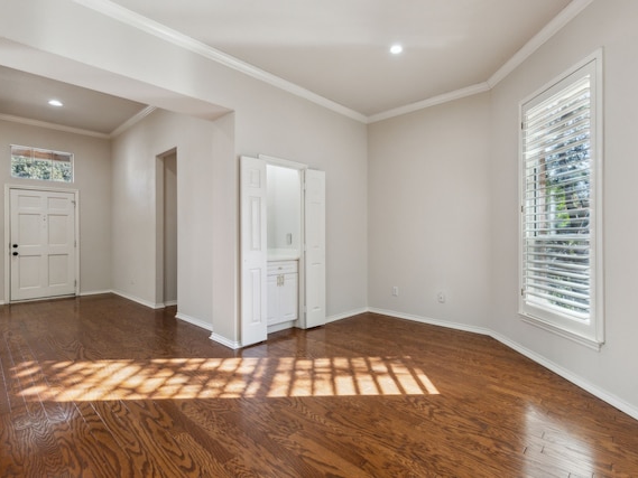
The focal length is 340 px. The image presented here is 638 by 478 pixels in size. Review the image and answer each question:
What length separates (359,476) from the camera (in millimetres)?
1684

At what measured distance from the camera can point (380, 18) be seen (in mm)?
2900

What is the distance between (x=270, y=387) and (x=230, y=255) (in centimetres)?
155

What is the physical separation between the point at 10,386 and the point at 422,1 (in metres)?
4.52

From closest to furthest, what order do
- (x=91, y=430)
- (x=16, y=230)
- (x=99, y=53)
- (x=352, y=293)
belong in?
(x=91, y=430) < (x=99, y=53) < (x=352, y=293) < (x=16, y=230)

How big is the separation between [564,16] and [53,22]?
3957 millimetres

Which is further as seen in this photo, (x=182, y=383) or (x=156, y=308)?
(x=156, y=308)

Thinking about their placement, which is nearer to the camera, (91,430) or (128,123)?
(91,430)

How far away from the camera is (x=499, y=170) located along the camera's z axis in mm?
3769

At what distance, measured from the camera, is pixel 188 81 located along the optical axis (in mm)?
3306

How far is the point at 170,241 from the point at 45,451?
4227mm

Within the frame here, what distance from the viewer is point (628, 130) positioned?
85.9 inches

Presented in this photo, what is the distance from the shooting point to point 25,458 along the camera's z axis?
1906mm

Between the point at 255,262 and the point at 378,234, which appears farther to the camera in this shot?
the point at 378,234

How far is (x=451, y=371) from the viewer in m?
2.97

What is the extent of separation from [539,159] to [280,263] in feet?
9.95

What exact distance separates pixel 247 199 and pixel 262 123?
955 millimetres

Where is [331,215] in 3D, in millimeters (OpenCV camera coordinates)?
(186, -340, 4860)

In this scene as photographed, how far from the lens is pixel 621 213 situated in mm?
2237

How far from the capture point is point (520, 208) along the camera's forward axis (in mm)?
3328

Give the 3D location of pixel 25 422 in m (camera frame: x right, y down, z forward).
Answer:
(-1.90, 1.19, 2.27)

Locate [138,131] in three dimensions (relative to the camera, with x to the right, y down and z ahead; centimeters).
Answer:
(-320, -192, 615)

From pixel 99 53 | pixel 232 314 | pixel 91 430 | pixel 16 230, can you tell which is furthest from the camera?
pixel 16 230
